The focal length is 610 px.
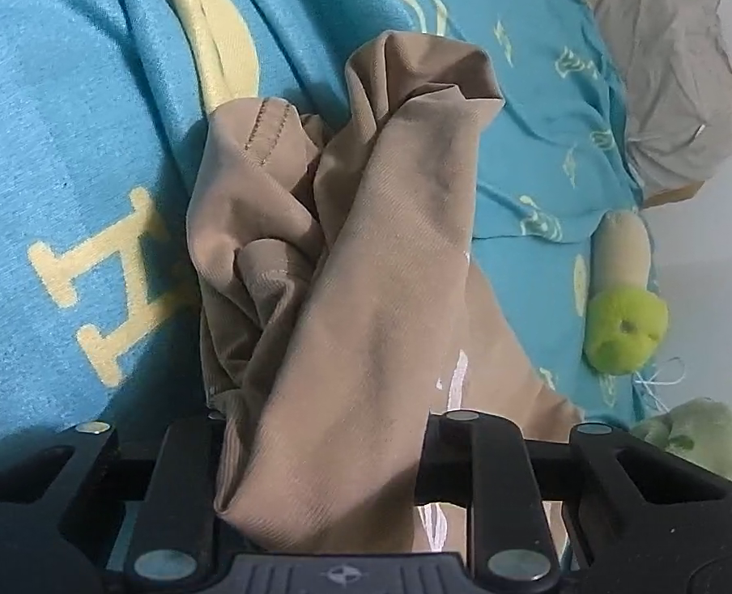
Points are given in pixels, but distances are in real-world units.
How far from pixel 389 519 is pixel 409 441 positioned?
0.015 meters

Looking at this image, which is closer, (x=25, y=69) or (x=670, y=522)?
(x=670, y=522)

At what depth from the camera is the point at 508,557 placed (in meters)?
0.065

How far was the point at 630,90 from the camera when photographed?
3.323 feet

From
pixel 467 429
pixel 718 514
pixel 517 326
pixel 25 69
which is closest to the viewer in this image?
pixel 718 514

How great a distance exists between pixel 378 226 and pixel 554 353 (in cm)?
40.4

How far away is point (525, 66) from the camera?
54.1 centimetres

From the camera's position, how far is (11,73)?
131 mm

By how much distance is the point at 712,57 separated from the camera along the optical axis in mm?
1009

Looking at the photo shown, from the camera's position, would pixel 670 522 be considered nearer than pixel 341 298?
Yes

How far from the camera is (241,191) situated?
0.479 ft

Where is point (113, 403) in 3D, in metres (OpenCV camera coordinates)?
(-0.063, 0.028, 0.143)

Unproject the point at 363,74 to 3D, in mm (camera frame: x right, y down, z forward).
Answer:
(0, -67, 174)

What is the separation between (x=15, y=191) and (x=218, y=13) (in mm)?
104

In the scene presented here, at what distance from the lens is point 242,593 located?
0.191 feet

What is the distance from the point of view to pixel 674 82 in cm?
99.5

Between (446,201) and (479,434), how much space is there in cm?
5.8

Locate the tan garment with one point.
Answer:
[339, 232]
